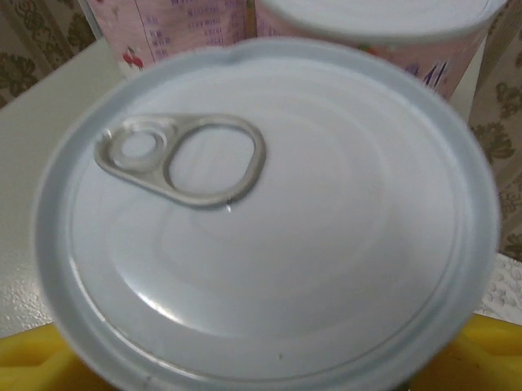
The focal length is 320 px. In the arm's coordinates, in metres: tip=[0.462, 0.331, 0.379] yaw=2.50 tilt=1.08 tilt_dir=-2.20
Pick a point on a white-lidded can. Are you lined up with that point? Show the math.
White-lidded can: at (432, 38)
Where the gripper would land, going straight down: (267, 316)
Offset right in the picture: about 0.043 m
Offset up in the picture: about 0.050 m
Picture right, in the arm's axes = (cos(yaw), sin(yaw)) = (cos(2.50), sin(2.50)) = (-0.801, 0.598)
Picture up, in the arm's axes = (-sin(yaw), cos(yaw)) = (-0.598, -0.801)
Move = offset right * picture right + offset up * picture up = 0.043 * (-0.801, 0.598) + 0.050 * (-0.598, -0.801) = (-0.064, -0.014) m
Goal = tip + move = (0.462, 0.331) + (-0.064, -0.014) = (0.398, 0.317) m
Distance to move = sqrt((-0.064)^2 + (-0.014)^2) = 0.066 m
Lined up (within 0.02 m)? 0.066 >= 0.02, so no
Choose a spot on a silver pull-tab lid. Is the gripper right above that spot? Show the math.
Silver pull-tab lid: at (145, 169)
Where the gripper would land, going straight down: (267, 316)
Offset right in the picture: about -0.021 m
Offset up in the picture: about 0.012 m
Picture right, in the arm's axes = (cos(yaw), sin(yaw)) = (cos(2.50), sin(2.50)) = (-0.801, 0.598)
Picture up, in the arm's axes = (-sin(yaw), cos(yaw)) = (-0.598, -0.801)
Move = offset right * picture right + offset up * picture up = -0.021 * (-0.801, 0.598) + 0.012 * (-0.598, -0.801) = (0.010, -0.022) m
Goal = tip + move = (0.462, 0.331) + (0.010, -0.022) = (0.472, 0.309) m
Distance to move = sqrt(0.010^2 + (-0.022)^2) = 0.024 m
Lined up (within 0.02 m)? 0.024 >= 0.02, so no
